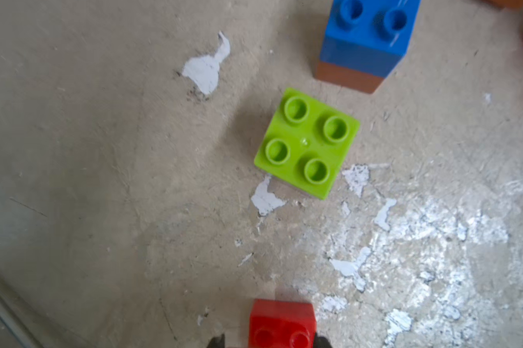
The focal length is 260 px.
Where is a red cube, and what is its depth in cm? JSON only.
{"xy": [282, 321], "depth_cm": 12.2}
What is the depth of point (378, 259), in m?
0.138
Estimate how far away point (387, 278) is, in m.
0.138
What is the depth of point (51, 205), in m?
0.149
